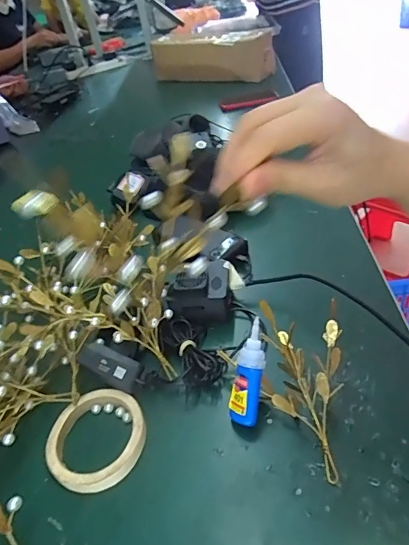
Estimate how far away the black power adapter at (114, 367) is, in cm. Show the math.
Edges: (80, 352), (137, 380)
Actual span ≈ 7.1 cm
Span in the image = √((137 − 80)² + (380 − 352)²) = 64 px
Focal length ≈ 420 px
Depth = focal length × actual span / span in the image = 420 × 7.1 / 64 = 46.6 cm
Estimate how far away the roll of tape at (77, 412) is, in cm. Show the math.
Edges: (96, 389), (96, 493)
Actual span ≈ 10.6 cm
Span in the image = 493 − 389 = 104 px
Depth = focal length × actual span / span in the image = 420 × 10.6 / 104 = 42.8 cm
